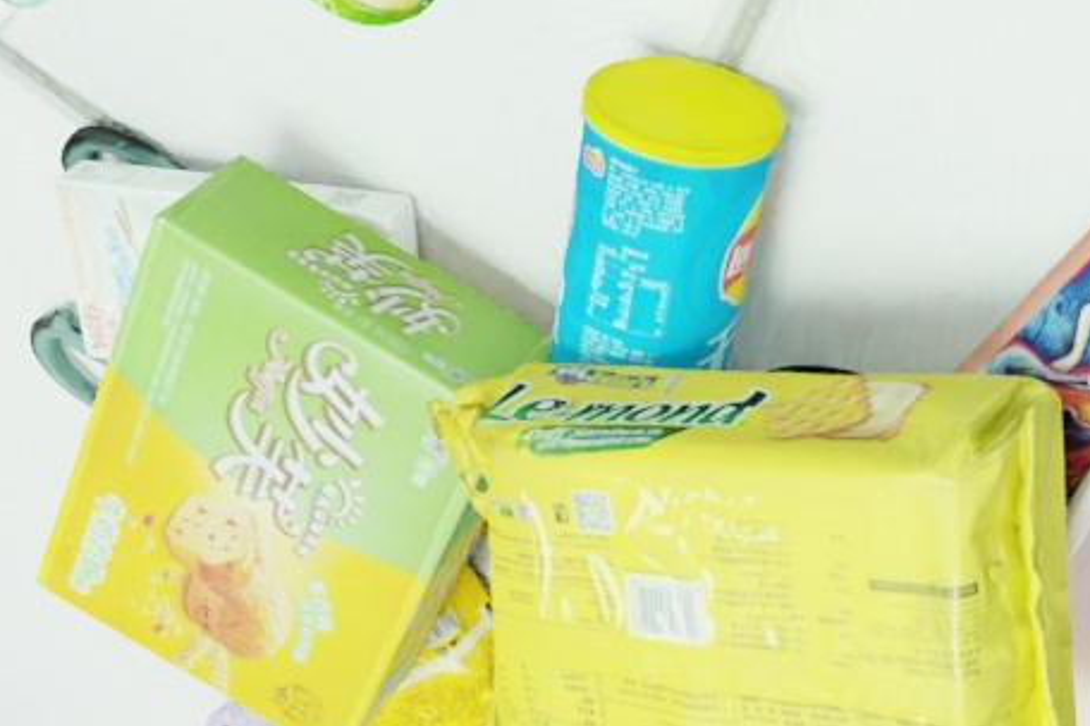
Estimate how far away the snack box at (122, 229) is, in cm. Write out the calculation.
Endpoints: (75, 308), (410, 197)
Actual size ~ 14.9 cm
Size in the image = sqrt((410 - 75)**2 + (308 - 197)**2) = 353 px
Focal length ~ 2190 px
Distance = focal length * actual size / size in the image = 2190 * 14.9 / 353 = 92.4 cm
